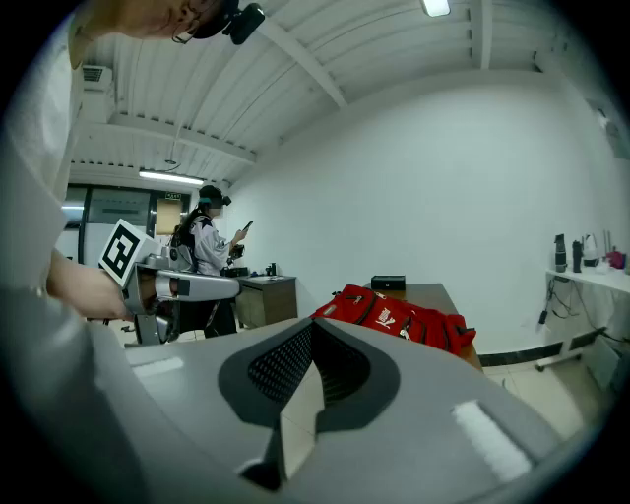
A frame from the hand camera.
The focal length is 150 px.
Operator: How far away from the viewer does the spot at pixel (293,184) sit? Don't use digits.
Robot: six feet
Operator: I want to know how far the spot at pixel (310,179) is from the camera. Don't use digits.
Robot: six feet
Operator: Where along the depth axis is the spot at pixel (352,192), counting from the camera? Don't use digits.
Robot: four feet
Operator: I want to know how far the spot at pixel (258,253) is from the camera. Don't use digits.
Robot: eight feet
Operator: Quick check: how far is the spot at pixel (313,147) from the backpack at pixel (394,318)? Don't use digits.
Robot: seven feet
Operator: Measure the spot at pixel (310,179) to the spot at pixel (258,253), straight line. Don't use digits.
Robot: five feet
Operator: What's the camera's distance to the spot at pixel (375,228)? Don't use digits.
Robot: four feet
